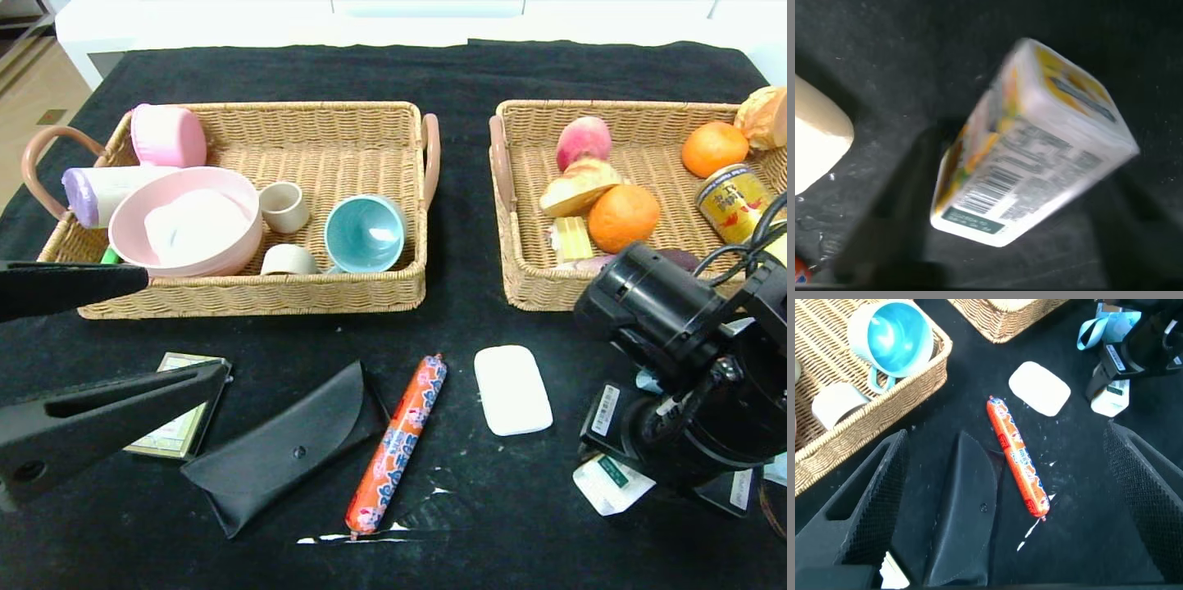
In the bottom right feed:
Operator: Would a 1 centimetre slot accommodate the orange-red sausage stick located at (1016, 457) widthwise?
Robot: no
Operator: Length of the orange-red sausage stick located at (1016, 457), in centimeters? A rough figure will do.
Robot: about 17 centimetres
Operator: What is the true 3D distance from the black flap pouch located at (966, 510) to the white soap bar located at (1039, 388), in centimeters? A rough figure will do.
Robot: about 22 centimetres
